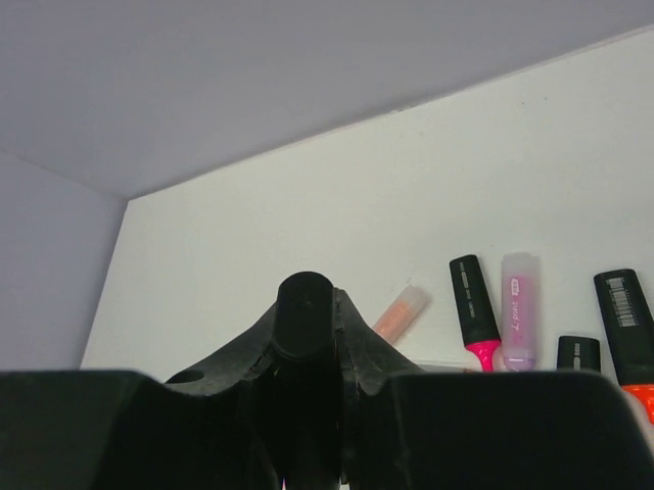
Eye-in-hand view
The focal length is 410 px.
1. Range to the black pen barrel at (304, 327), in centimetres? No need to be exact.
9 cm
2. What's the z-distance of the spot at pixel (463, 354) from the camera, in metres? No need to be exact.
0.32 m
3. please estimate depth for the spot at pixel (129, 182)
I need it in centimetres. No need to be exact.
73 cm
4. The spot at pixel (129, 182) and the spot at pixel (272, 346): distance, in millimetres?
739 mm
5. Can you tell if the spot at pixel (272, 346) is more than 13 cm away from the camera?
Nope
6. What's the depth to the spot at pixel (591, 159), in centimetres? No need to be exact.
31 cm
